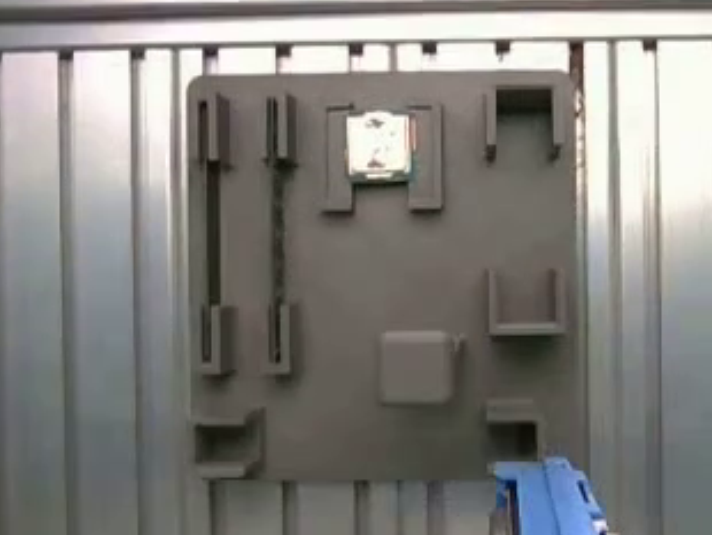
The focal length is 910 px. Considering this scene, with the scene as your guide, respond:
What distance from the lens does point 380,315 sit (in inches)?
19.24

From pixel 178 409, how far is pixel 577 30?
0.984 ft

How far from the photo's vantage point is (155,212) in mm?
517

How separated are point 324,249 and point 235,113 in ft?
0.284

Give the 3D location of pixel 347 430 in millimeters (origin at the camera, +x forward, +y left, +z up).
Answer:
(490, 3, -88)

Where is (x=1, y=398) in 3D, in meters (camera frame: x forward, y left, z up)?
(0.529, 0.192, -0.073)

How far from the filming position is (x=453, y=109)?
486 millimetres

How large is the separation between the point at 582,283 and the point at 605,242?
1.01 inches

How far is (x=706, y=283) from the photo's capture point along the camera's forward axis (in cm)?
47.0

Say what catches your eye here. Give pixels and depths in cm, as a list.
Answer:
- grey fixture plate (384, 274): 48.8 cm

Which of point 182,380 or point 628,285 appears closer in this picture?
point 628,285

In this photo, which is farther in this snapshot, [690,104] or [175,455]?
[175,455]

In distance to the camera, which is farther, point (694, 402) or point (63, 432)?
point (63, 432)

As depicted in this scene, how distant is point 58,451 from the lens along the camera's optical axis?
0.523 meters

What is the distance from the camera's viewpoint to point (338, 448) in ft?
1.611

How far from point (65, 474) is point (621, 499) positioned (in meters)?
0.305

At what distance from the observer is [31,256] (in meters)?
0.528

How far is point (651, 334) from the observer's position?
18.66 inches
